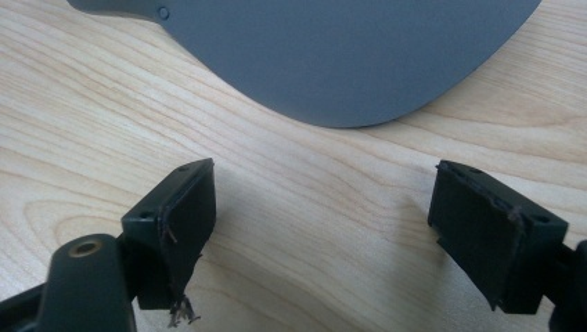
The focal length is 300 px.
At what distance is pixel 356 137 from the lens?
12.1cm

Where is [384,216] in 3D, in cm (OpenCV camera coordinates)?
(3.2, 1.8, 10.6)

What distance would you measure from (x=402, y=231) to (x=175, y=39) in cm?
13.7

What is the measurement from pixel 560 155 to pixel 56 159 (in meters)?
0.197

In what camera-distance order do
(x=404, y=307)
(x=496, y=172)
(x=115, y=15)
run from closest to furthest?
(x=404, y=307)
(x=496, y=172)
(x=115, y=15)

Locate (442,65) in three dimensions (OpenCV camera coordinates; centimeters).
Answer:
(5.5, -3.7, 11.1)

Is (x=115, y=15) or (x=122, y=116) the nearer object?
(x=122, y=116)

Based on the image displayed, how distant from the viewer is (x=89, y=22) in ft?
0.510

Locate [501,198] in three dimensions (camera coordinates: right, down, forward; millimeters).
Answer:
(46, 7, 67)

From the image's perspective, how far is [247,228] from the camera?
104mm

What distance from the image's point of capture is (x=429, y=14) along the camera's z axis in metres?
0.111

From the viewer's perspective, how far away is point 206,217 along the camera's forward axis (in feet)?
0.291

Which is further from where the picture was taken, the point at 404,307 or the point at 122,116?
the point at 122,116

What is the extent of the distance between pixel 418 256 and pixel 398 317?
0.067 ft

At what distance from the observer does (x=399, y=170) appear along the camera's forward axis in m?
0.114

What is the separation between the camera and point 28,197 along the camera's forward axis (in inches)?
4.30

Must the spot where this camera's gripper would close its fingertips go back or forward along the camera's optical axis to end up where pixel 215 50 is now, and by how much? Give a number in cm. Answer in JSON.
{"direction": "forward", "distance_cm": 2.2}

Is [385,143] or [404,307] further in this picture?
[385,143]

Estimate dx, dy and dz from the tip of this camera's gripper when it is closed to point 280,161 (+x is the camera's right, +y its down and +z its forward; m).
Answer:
(-0.014, -0.008, 0.004)

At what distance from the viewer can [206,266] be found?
0.098 m

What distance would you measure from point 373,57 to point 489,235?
76 millimetres

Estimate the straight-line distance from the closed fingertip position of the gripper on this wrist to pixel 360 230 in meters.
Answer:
0.023

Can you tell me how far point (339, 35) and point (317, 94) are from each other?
0.025 metres

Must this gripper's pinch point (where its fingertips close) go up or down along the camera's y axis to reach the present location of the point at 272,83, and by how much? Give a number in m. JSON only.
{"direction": "up", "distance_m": 0.041}

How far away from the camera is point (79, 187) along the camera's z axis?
0.365ft

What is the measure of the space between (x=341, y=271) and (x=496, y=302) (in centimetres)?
4.3

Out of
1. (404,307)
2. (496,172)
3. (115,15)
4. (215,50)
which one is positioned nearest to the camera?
(404,307)
